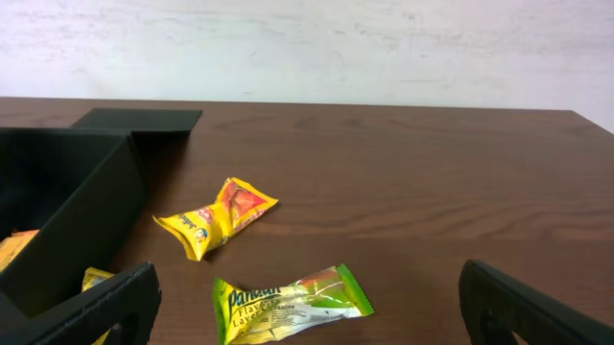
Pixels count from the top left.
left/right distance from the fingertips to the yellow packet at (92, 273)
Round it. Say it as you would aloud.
Left seventeen centimetres.
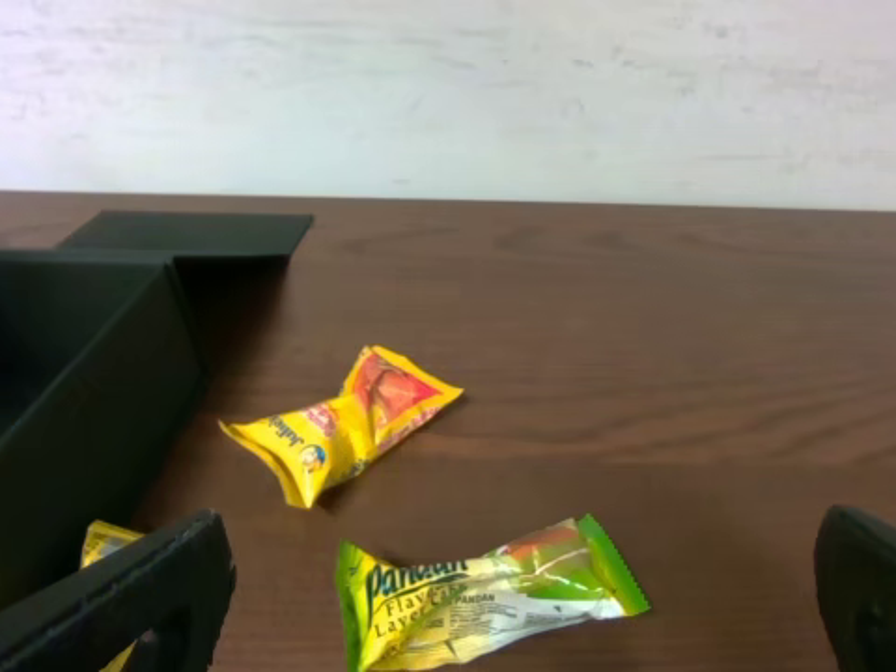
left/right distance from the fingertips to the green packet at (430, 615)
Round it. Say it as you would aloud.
Left three centimetres.
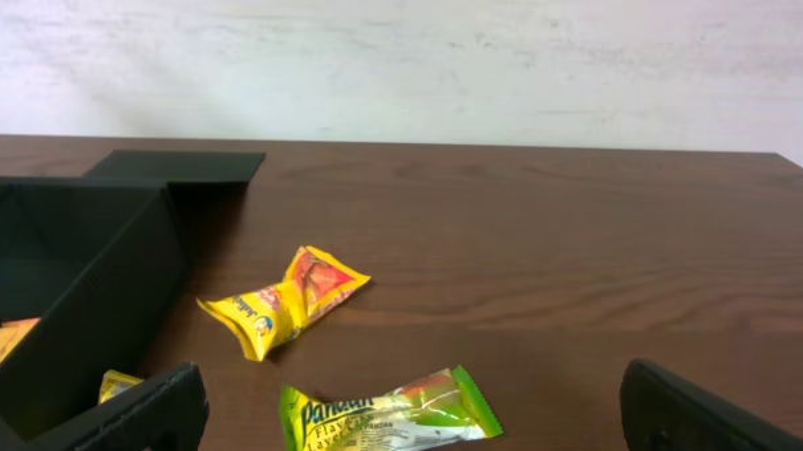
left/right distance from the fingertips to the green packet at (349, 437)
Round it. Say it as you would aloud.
Left three centimetres.
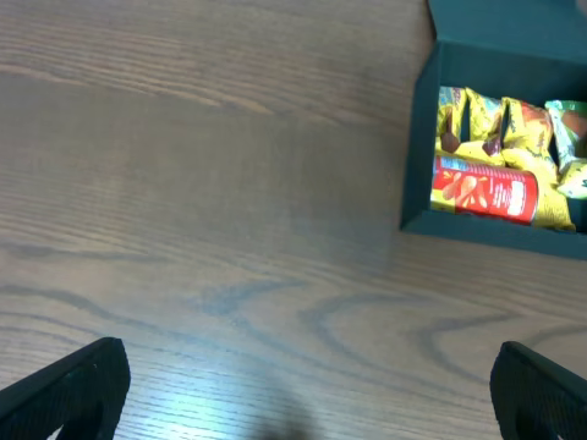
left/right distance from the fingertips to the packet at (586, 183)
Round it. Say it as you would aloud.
Right twenty-seven centimetres.
